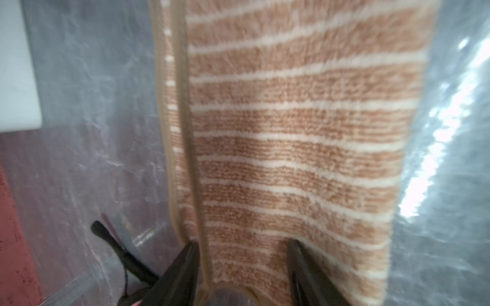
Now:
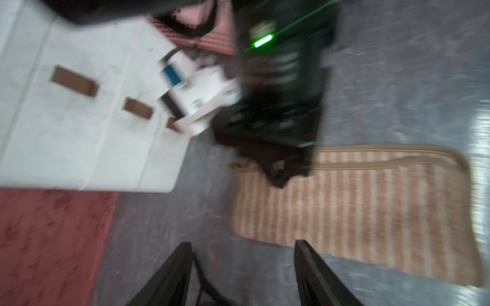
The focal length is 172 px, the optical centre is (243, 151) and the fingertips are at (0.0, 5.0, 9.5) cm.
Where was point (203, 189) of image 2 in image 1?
[82, 115]
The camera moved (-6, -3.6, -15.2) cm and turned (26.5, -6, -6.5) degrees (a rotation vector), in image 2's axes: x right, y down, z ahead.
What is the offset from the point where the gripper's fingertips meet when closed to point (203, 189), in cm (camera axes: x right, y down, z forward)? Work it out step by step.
Same point in image 1: (82, 115)
Lens distortion: small
With the camera's turn undone = (82, 115) rotated by (-26.5, 6, 6.5) degrees = (114, 180)
Disparity in x = 114 − 203 = -89 px
Pixels from centre = 114 − 243 = -129 px
Depth = (focal length × move right − pixels from centre × move ahead) ÷ disparity = (172 × (-6) − (-129) × (-15.2)) ÷ (-89) = (-1032 − 1960.8) ÷ (-89) = -2992.8 ÷ (-89) = 33.6 cm
Right of the camera ≈ -7.8 cm
Down from the camera ≈ 6.9 cm
Offset = (right, down, depth) − fingertips = (-7.8, 6.9, 33.6) − (0.0, 5.0, 9.5) = (-7.8, 1.9, 24.1) cm
Between the fingers? no
